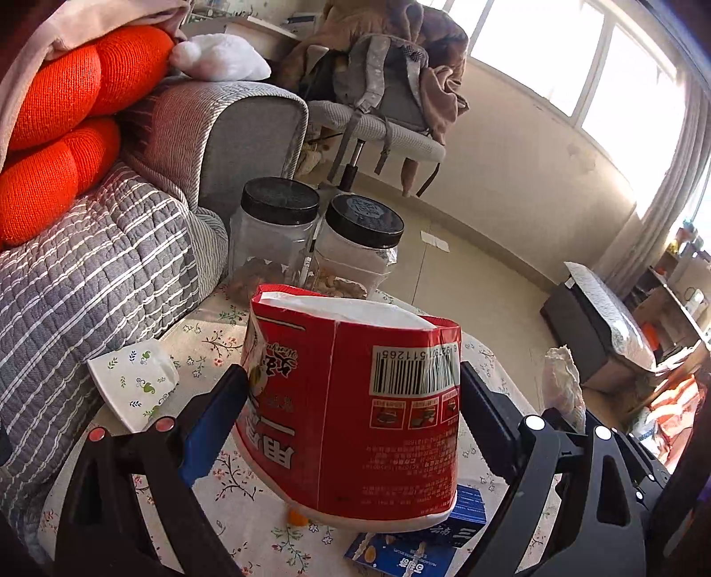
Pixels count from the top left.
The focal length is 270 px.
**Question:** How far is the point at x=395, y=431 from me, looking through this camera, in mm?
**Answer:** 78 mm.

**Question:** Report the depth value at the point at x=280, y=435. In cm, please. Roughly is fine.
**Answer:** 9 cm.

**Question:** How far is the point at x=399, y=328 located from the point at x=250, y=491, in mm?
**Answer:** 225 mm.

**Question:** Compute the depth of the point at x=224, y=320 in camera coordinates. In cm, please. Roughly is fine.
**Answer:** 32 cm.

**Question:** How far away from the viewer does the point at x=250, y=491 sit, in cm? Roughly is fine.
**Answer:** 19 cm.

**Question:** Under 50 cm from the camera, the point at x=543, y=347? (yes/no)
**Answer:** No.

